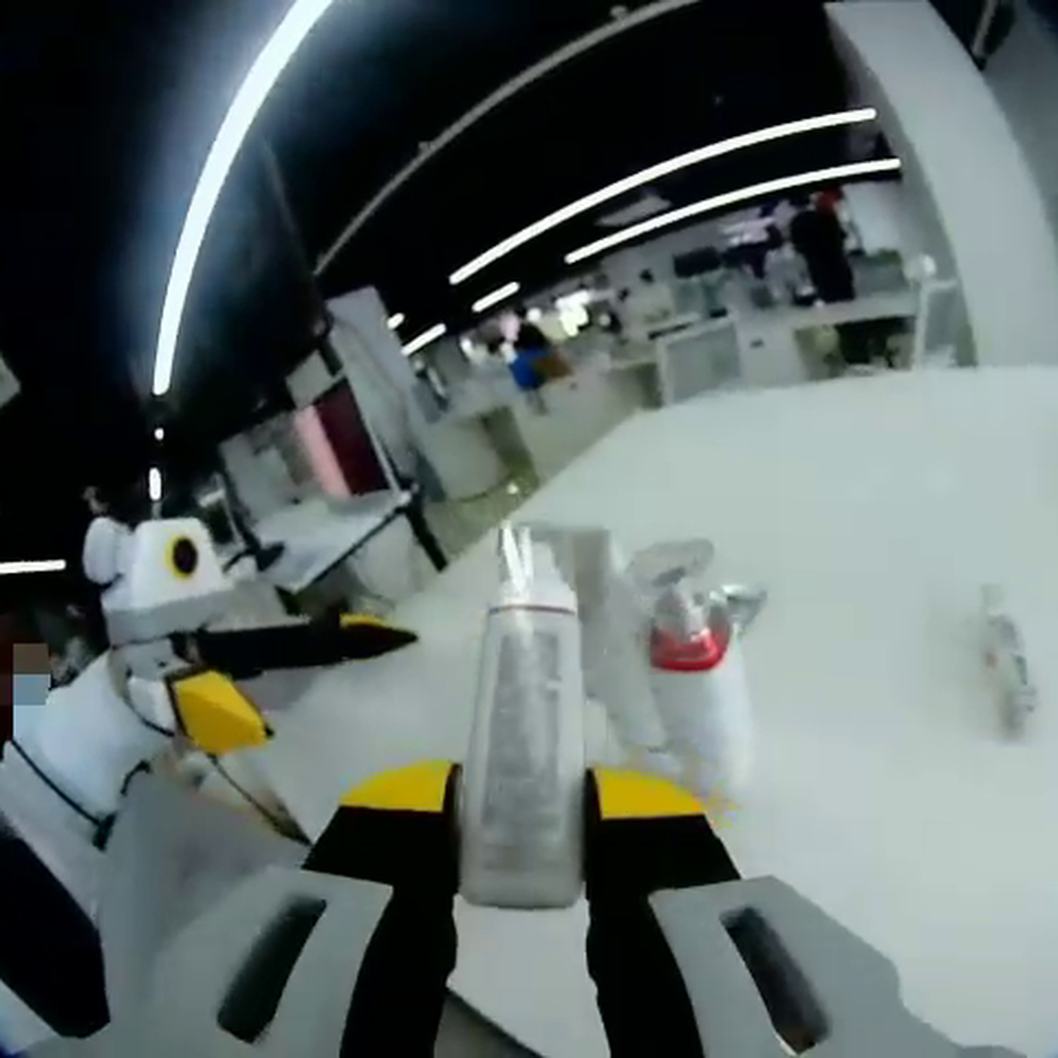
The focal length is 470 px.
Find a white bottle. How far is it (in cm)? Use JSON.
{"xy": [525, 770], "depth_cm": 9.5}
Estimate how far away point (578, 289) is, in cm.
404.9
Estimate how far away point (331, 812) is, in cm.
36.4
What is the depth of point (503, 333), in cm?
451.3
